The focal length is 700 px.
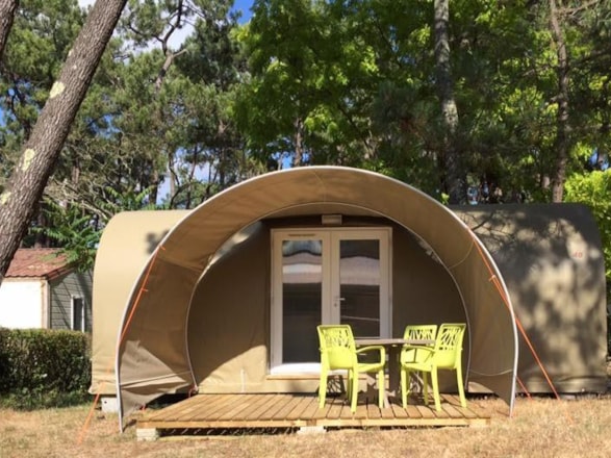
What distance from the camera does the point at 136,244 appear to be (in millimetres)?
8410

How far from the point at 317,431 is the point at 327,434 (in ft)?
0.32

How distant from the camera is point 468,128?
8.11 m

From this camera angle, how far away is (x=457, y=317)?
27.2 ft

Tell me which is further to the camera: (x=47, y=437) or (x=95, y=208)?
(x=95, y=208)

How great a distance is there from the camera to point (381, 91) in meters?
8.42

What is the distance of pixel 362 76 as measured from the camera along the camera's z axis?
13.1 m

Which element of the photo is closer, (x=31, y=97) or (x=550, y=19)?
(x=550, y=19)

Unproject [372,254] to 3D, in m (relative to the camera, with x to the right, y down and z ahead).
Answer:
(0.82, 0.31, 8.62)

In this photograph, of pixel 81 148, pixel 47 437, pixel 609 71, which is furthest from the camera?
pixel 81 148

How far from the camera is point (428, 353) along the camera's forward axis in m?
6.94

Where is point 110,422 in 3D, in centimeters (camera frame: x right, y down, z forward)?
(-198, 196, 724)

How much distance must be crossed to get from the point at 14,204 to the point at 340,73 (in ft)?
23.6

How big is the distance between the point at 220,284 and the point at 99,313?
56.4 inches

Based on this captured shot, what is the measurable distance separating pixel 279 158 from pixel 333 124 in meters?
4.86

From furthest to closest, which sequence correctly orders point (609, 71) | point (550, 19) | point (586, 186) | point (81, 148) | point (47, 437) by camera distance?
point (81, 148), point (586, 186), point (550, 19), point (609, 71), point (47, 437)

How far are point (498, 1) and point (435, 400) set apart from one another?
7714 mm

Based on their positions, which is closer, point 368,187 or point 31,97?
point 368,187

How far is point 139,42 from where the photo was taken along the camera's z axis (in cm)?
2254

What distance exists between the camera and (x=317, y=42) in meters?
13.1

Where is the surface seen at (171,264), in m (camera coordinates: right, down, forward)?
(-1.43, 0.38, 7.58)

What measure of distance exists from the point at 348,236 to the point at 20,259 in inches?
554

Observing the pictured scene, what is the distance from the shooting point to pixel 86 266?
1616 centimetres
